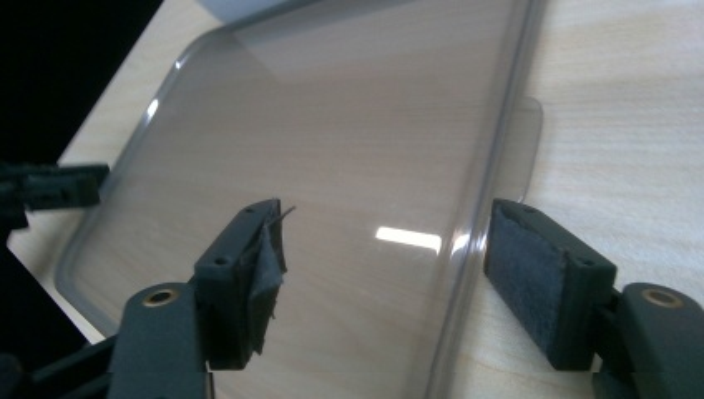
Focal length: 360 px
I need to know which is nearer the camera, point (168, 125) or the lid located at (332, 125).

the lid located at (332, 125)

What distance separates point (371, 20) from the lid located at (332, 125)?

7 centimeters

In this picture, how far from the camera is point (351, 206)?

16 centimeters

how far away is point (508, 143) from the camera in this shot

13 centimeters

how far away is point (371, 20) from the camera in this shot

21 centimeters

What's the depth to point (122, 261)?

24 centimeters

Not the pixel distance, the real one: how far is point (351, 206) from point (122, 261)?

18 centimeters

